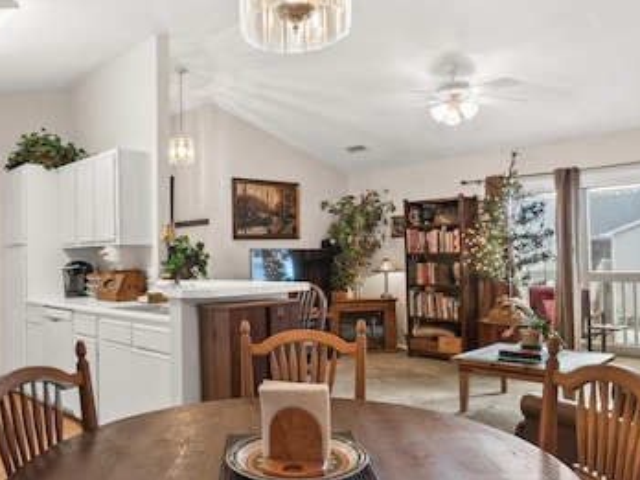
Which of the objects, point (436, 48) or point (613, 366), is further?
point (436, 48)

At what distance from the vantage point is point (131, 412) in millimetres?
3771

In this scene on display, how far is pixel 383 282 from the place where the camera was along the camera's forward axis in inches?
307

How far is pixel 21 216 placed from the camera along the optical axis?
498 centimetres

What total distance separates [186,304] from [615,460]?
256 cm

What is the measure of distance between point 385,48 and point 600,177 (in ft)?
9.49

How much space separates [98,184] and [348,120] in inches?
114

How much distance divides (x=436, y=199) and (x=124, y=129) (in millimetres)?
3850

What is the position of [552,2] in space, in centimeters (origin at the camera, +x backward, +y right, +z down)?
(-389, 146, -150)

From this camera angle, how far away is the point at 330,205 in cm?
789

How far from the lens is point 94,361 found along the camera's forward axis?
4143 mm

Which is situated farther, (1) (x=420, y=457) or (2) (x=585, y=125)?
(2) (x=585, y=125)

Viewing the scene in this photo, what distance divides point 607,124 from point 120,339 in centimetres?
487

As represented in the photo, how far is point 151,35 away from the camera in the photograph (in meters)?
4.51

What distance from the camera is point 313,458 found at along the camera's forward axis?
123cm

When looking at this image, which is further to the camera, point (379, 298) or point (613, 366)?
point (379, 298)

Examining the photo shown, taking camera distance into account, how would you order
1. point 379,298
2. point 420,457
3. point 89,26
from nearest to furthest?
point 420,457
point 89,26
point 379,298

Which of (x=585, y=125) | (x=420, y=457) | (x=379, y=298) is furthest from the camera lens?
(x=379, y=298)

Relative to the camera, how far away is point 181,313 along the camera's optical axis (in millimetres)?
3454

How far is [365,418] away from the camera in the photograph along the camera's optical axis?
1.69 metres

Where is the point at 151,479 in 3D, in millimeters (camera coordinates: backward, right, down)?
(-1213, -361, 512)

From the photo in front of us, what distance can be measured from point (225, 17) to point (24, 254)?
2645 mm

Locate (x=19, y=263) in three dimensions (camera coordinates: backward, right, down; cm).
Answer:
(-501, -267, 21)
